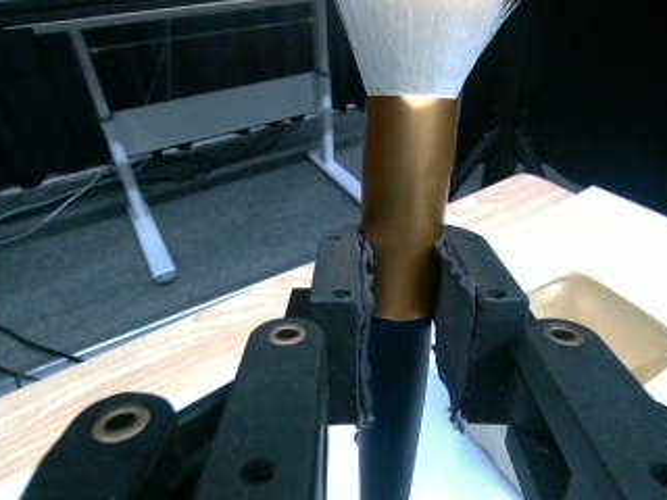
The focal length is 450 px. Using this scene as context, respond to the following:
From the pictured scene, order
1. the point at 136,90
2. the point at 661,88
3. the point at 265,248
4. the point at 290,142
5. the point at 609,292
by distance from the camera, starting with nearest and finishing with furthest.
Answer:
the point at 609,292 → the point at 661,88 → the point at 265,248 → the point at 136,90 → the point at 290,142

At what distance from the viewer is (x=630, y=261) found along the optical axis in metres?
0.435

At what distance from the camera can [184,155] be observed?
207.7cm

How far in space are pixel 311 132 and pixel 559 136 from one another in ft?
3.894

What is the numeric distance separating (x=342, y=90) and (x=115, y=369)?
2156 mm

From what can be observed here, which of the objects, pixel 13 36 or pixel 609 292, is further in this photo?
pixel 13 36

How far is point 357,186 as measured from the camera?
172.5cm

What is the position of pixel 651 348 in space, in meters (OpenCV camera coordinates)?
(0.174, 0.054, 0.238)

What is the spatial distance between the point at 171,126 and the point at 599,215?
142.3 centimetres

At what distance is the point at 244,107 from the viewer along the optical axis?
5.462ft

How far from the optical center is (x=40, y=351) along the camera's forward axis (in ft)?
4.048

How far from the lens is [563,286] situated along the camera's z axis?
26.5cm

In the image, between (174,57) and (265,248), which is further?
(174,57)

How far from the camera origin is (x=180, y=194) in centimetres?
181.7

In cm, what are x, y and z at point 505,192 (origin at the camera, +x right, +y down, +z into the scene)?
(22.6, -7.5, 58.3)

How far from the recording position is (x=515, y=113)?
55.80 inches

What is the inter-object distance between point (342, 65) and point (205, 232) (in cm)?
117.3

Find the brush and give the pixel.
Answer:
(405, 240)
